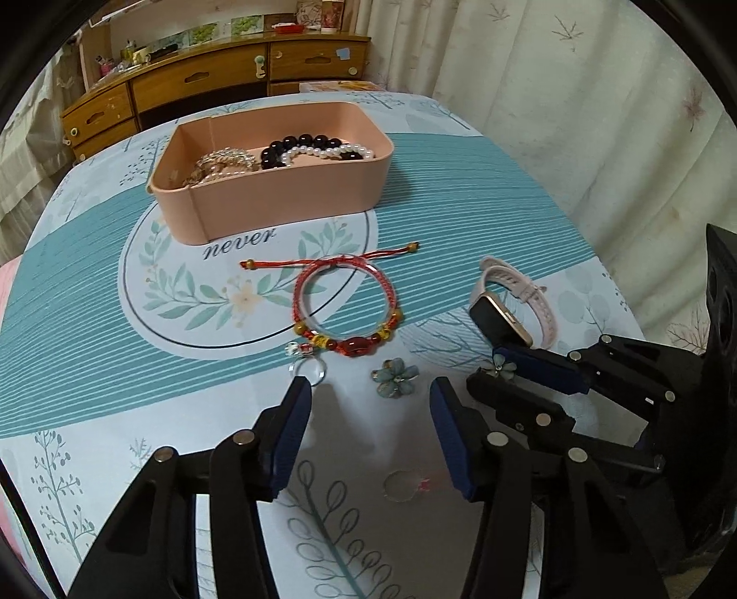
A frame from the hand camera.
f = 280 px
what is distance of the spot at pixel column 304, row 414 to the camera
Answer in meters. About 0.106 meters.
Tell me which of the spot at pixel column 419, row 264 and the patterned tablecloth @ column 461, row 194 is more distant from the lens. The patterned tablecloth @ column 461, row 194.
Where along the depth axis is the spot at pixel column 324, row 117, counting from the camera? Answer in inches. About 9.1 inches.
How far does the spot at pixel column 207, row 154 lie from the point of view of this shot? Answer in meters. About 0.216 meters.
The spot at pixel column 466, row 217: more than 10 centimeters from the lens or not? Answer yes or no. Yes.
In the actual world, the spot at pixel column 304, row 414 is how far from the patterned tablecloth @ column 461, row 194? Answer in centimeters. About 23.1 centimeters.
